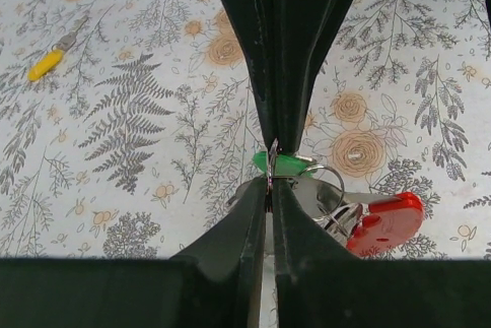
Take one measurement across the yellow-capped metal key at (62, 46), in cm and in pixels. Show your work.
Real span ≈ 9.0 cm
Endpoints: (30, 80), (84, 24)
Span in the image = √((84 − 30)² + (80 − 24)²) = 78 px
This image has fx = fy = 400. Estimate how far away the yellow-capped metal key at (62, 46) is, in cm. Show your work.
Distance from the camera = focal length × real span / span in the image = 400 × 9.0 / 78 = 46.2 cm
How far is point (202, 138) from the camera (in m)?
0.343
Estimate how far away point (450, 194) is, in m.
0.267
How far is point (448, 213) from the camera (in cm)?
26.1
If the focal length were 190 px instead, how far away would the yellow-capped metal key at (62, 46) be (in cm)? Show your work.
Distance from the camera = focal length × real span / span in the image = 190 × 9.0 / 78 = 21.9 cm
